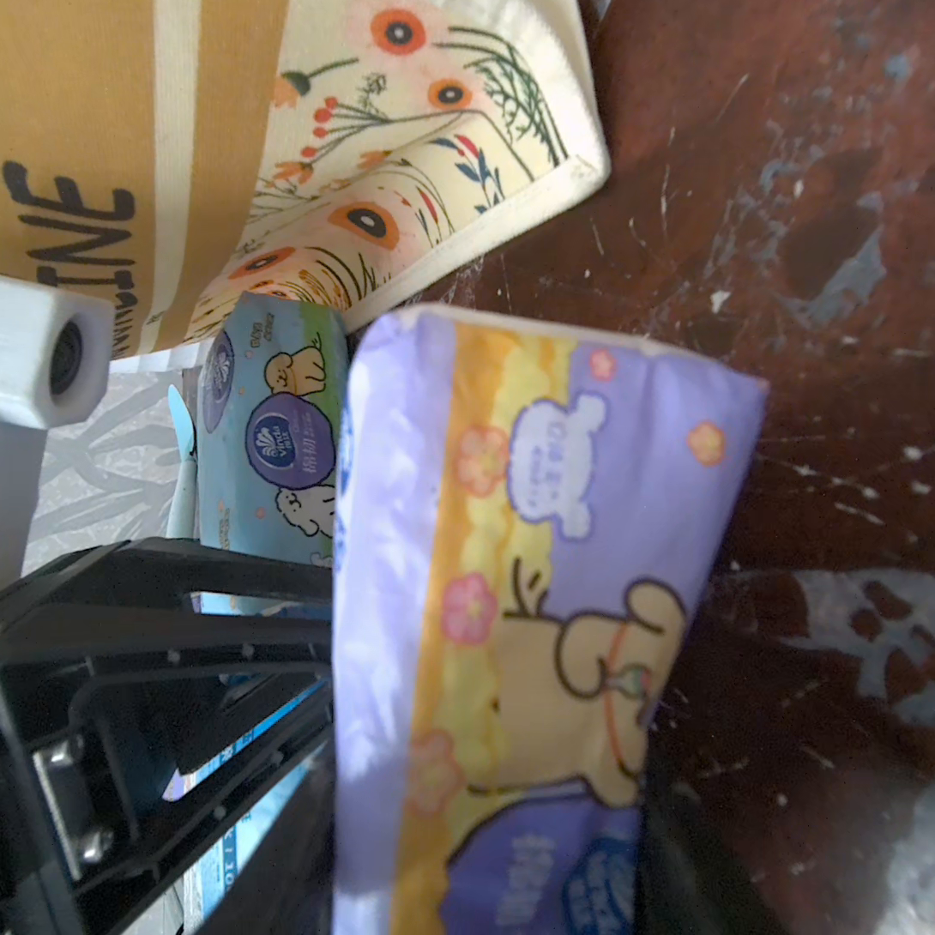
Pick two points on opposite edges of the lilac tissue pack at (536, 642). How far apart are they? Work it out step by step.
Real size ≈ 4.2 cm
Opposite edges: (334, 610), (672, 665)
Size in pixels = √((672 - 334)² + (665 - 610)²) = 342 px
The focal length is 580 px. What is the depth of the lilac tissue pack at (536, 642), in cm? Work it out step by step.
Depth = focal length × real size / size in pixels = 580 × 4.2 / 342 = 7.1 cm
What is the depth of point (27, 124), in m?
0.142
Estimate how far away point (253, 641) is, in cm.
13.8
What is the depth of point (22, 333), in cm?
12.9
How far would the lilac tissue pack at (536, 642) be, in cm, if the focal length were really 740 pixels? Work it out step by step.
Depth = focal length × real size / size in pixels = 740 × 4.2 / 342 = 9.1 cm
